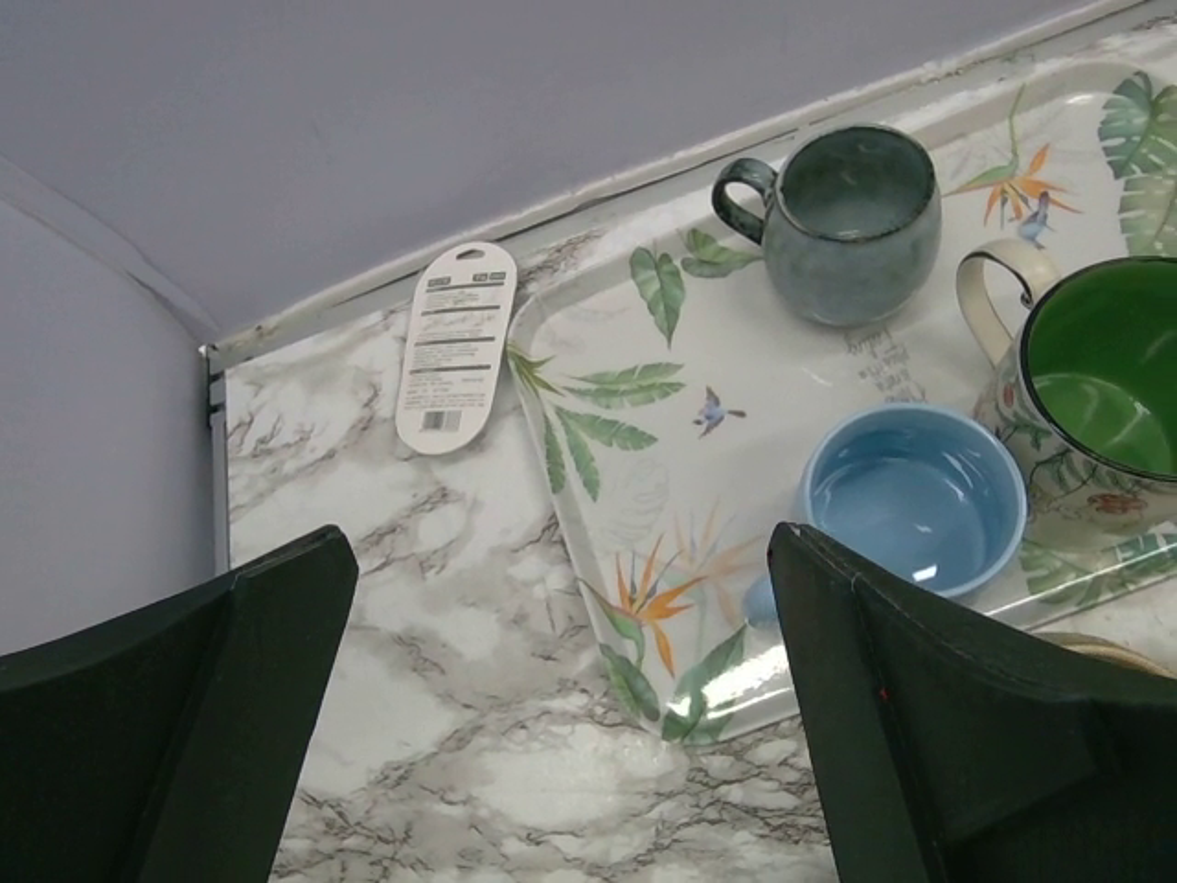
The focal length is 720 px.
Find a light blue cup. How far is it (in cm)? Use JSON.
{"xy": [909, 482], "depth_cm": 38.9}
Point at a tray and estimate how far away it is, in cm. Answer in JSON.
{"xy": [681, 396], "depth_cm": 45.3}
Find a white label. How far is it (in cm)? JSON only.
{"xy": [464, 295], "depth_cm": 51.1}
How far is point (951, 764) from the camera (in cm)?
7.7
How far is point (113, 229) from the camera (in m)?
0.485
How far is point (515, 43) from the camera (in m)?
0.438
